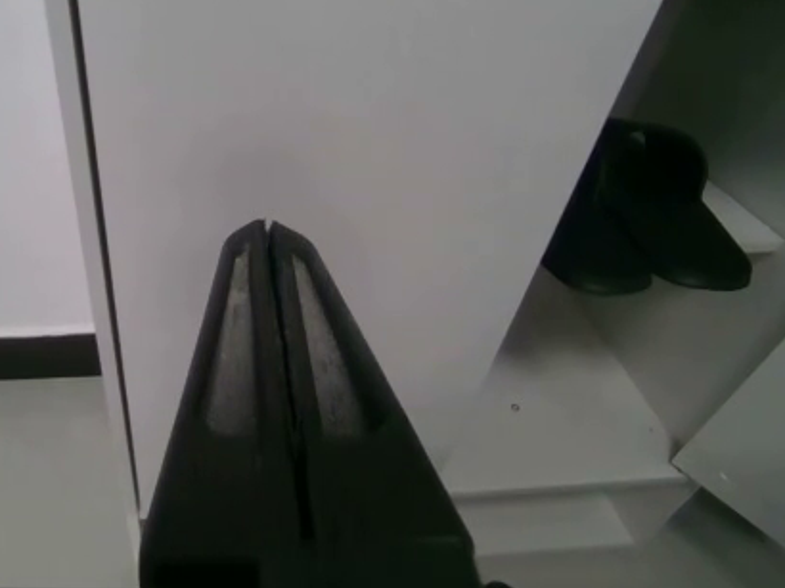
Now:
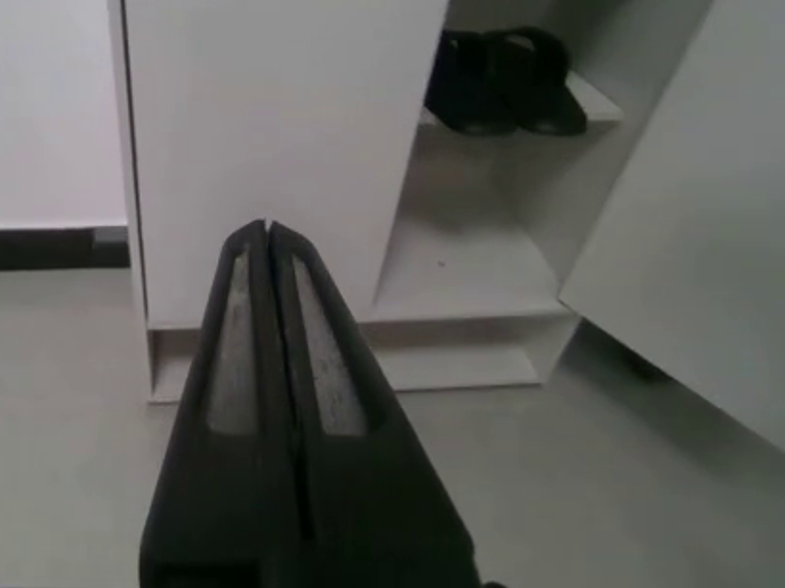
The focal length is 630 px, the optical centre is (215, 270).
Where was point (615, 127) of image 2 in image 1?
[770, 257]
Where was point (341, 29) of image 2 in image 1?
[423, 184]
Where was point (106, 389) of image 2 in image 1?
[84, 559]
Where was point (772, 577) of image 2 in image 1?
out of view
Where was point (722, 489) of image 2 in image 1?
out of view
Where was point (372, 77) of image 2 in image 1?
[463, 243]
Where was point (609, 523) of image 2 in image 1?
out of view
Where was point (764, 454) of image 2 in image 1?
out of view
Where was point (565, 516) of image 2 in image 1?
out of view
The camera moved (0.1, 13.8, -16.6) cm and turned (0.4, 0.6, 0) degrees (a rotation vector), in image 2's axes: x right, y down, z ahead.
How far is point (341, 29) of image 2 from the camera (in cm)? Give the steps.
In image 1: (423, 184)
Lens distortion: small
Corrected for the turn = (423, 184) rotated by (-0.4, -0.6, 0) degrees = (416, 189)
Parallax in y = 189 - 29 = 160 px
Pixels from centre = 189 - 270 = -81 px
Depth = (focal length * move down - pixels from centre * move ahead) / parallax = (630 * 13.8 - (-81) * (-16.6)) / 160 = (8694 - 1344.6) / 160 = 7349.4 / 160 = 45.9 cm
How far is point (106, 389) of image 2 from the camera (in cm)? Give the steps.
In image 1: (84, 559)
Lens distortion: small
Corrected for the turn = (84, 559) rotated by (-0.4, -0.6, 0) degrees = (77, 565)
Parallax in y = 565 - 389 = 176 px
Pixels from centre = 565 - 270 = 295 px
Depth = (focal length * move down - pixels from centre * move ahead) / parallax = (630 * 13.8 - 295 * (-16.6)) / 176 = (8694 - (-4897)) / 176 = 13591 / 176 = 77.2 cm
